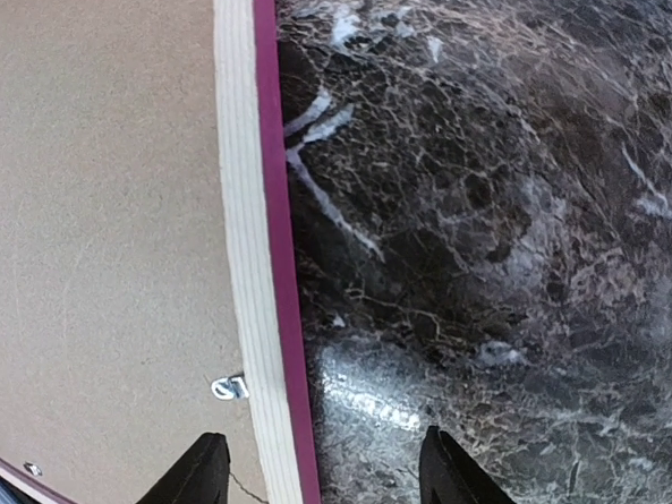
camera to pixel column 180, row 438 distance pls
5.9 inches
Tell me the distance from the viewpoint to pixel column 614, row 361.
4.2 inches
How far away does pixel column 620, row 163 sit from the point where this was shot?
3.9 inches
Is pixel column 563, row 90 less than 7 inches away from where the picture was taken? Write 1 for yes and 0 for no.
1
